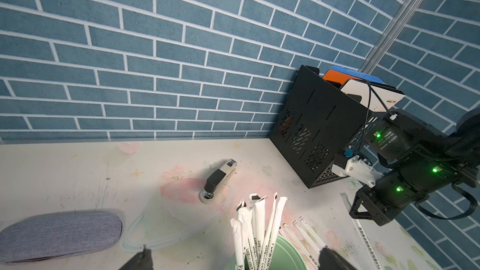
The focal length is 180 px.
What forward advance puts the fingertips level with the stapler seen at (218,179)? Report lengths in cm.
about 29.2 cm
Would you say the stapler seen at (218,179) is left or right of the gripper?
left
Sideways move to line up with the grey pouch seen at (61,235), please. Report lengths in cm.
left by 28.3 cm
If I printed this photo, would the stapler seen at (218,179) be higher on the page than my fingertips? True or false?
true
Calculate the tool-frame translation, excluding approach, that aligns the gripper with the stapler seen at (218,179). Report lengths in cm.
left by 3.9 cm, then down by 15.9 cm
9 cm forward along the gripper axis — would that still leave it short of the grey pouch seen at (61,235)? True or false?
true
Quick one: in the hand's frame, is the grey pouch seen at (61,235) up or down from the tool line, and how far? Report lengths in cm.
down by 15.5 cm
